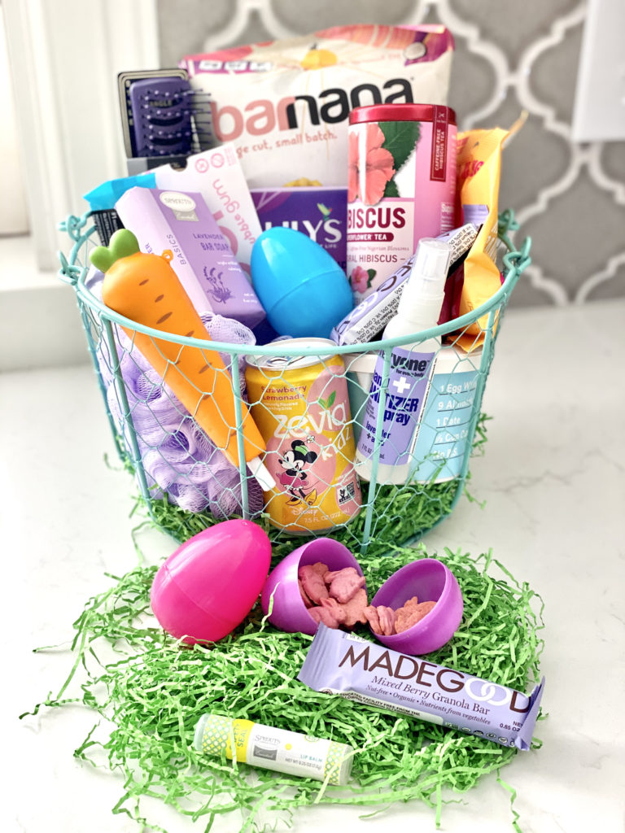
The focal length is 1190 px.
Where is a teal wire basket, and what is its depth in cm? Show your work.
Position in the image: (289, 511)
Opposite edges: (106, 404), (482, 441)
Size in the image = sqrt((482 - 106)**2 + (441 - 404)**2) = 378 px
True size ~ 19.4 cm
Depth = focal length * true size / size in the image = 1190 * 19.4 / 378 = 61.1 cm
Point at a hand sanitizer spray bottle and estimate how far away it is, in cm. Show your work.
Position in the image: (404, 371)
Opposite edges: (379, 482), (436, 241)
Size in the image = sqrt((436 - 379)**2 + (482 - 241)**2) = 248 px
True size ~ 12.1 cm
Depth = focal length * true size / size in the image = 1190 * 12.1 / 248 = 58.1 cm
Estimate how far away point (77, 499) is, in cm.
69.6
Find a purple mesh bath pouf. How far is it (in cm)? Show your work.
Position in the image: (176, 427)
Opposite edges: (101, 279), (219, 519)
Size in the image = sqrt((219 - 101)**2 + (519 - 279)**2) = 267 px
True size ~ 13.6 cm
Depth = focal length * true size / size in the image = 1190 * 13.6 / 267 = 60.6 cm
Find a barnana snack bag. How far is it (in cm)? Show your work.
Position in the image: (314, 95)
Opposite edges: (211, 125), (452, 53)
Size in the image = sqrt((452 - 211)**2 + (125 - 53)**2) = 252 px
True size ~ 14.7 cm
Depth = focal length * true size / size in the image = 1190 * 14.7 / 252 = 69.4 cm
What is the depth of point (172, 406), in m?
0.592
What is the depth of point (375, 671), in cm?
52.8
